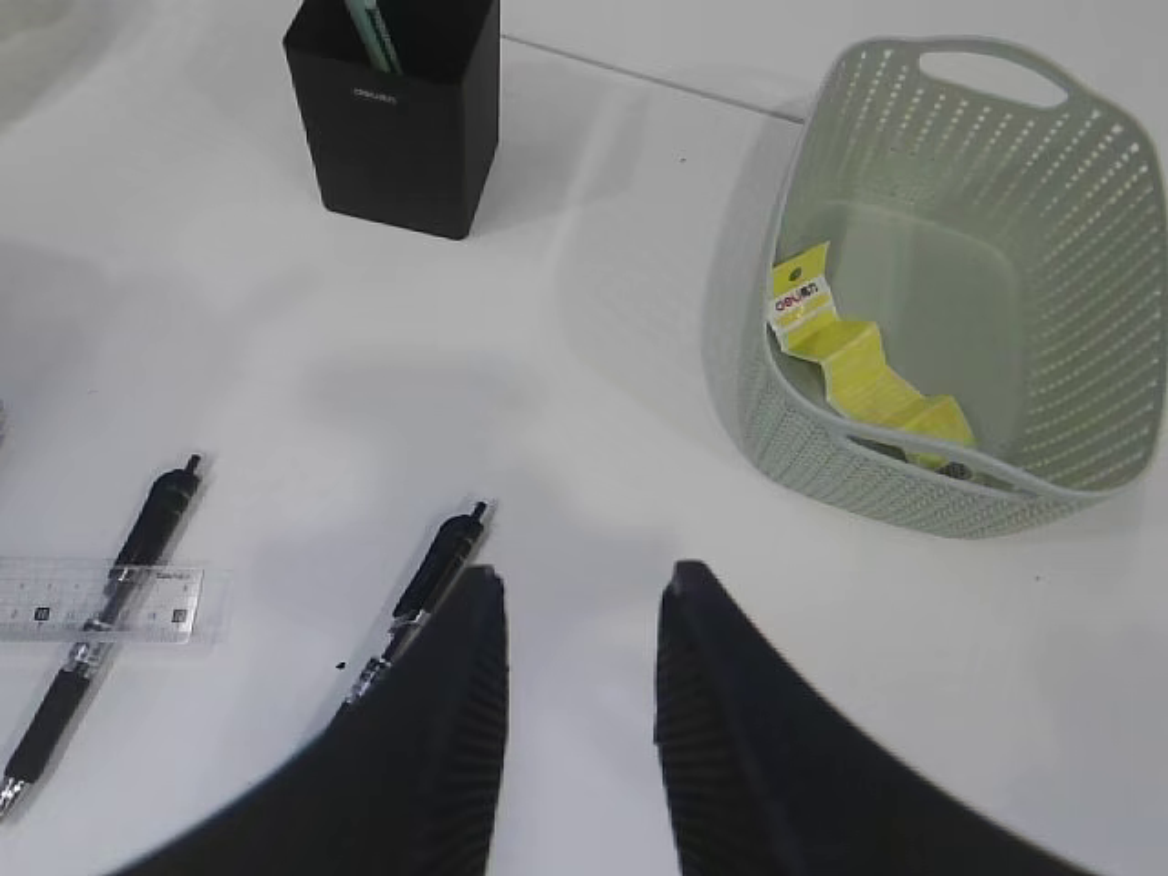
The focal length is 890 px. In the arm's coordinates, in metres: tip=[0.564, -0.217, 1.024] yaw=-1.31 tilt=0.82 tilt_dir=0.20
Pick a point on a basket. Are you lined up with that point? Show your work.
Basket: at (991, 223)
Going straight down, the gripper lands at: (525, 709)
Error right in the image ~ 0.238 m
Error up in the image ~ 0.235 m
Image right, in the arm's axes = (cos(yaw), sin(yaw)) = (cos(-1.31), sin(-1.31)) = (0.258, -0.966)
Image up, in the arm's axes = (-sin(yaw), cos(yaw)) = (0.966, 0.258)
Move = error right * image right + error up * image up = 0.238 * (0.258, -0.966) + 0.235 * (0.966, 0.258) = (0.288, -0.169) m
Goal = tip + move = (0.564, -0.217) + (0.288, -0.169) = (0.852, -0.386) m
Length of the move = sqrt(0.288**2 + (-0.169)**2) = 0.334 m
Lined up (within 0.02 m)? 0.334 >= 0.02, so no
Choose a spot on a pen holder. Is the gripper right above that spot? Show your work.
Pen holder: at (404, 145)
Going straight down, the gripper lands at: (525, 709)
Error right in the image ~ -0.057 m
Error up in the image ~ 0.233 m
Image right, in the arm's axes = (cos(yaw), sin(yaw)) = (cos(-1.31), sin(-1.31)) = (0.258, -0.966)
Image up, in the arm's axes = (-sin(yaw), cos(yaw)) = (0.966, 0.258)
Move = error right * image right + error up * image up = -0.057 * (0.258, -0.966) + 0.233 * (0.966, 0.258) = (0.210, 0.115) m
Goal = tip + move = (0.564, -0.217) + (0.210, 0.115) = (0.774, -0.102) m
Length of the move = sqrt(0.210**2 + 0.115**2) = 0.239 m
Lined up (within 0.02 m)? 0.239 >= 0.02, so no
